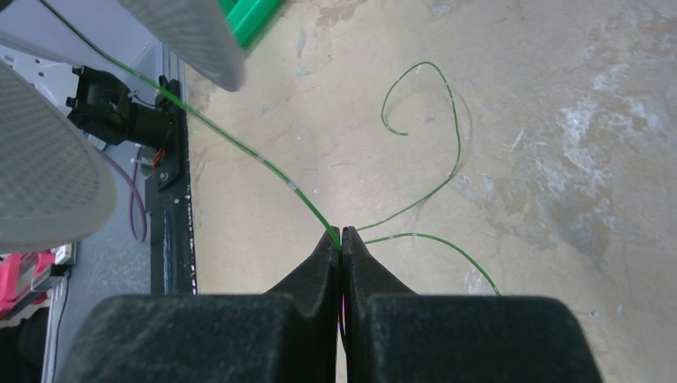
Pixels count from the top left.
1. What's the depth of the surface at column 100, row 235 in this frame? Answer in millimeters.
690
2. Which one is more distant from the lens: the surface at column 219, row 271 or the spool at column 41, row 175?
surface at column 219, row 271
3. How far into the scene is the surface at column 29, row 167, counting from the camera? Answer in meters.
0.099
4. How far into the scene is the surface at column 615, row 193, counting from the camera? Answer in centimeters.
21.1
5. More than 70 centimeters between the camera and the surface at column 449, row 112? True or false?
false
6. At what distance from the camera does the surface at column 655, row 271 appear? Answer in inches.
7.6
